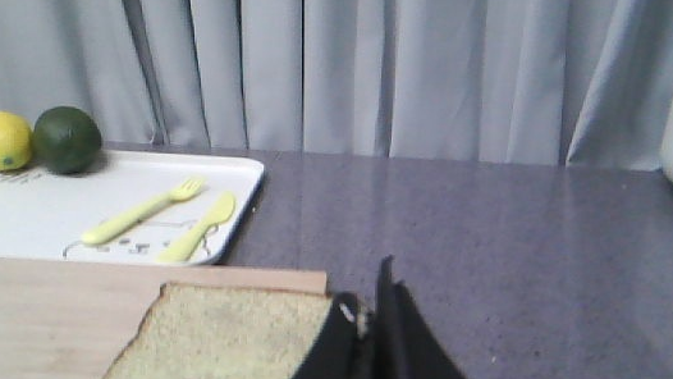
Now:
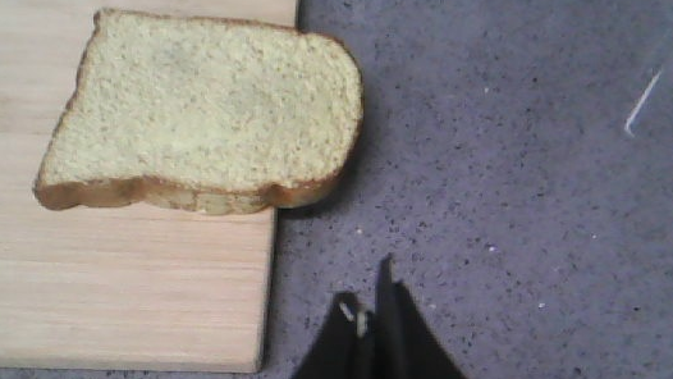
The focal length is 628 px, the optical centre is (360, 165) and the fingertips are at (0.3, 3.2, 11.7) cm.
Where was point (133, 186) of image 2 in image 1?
out of view
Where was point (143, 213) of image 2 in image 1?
out of view
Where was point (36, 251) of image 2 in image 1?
out of view
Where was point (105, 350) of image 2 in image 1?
out of view
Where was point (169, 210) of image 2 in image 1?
out of view
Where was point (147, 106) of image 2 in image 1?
[196, 344]
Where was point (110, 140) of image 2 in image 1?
[161, 367]
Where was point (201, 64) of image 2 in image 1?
[245, 317]
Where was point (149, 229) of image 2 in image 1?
out of view
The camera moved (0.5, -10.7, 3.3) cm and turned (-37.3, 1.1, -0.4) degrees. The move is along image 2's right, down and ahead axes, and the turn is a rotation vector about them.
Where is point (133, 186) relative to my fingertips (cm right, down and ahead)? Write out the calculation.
Same point in image 1: out of view, so can't triangulate
Depth by eye ≈ 28.8 cm
Right of the camera = (x - centre x) × depth / focal length = (133 - 360) × 28.8 / 628 = -10.4 cm
Down from the camera = (y - centre y) × depth / focal length = (186 - 165) × 28.8 / 628 = 1.0 cm
From the fingertips = (right, down, depth) - fingertips = (-10.4, 1.0, 28.8) - (0.3, 3.2, 11.7) = (-10.7, -2.2, 17.1) cm
Between the fingers? no
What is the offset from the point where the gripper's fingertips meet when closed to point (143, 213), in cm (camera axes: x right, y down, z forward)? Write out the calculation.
Same point in image 1: out of view, so can't triangulate
Depth by eye ≈ 29.6 cm
Right of the camera = (x - centre x) × depth / focal length = (143 - 360) × 29.6 / 628 = -10.2 cm
Down from the camera = (y - centre y) × depth / focal length = (213 - 165) × 29.6 / 628 = 2.3 cm
From the fingertips = (right, down, depth) - fingertips = (-10.2, 2.3, 29.6) - (0.3, 3.2, 11.7) = (-10.5, -0.9, 17.9) cm
Between the fingers? no
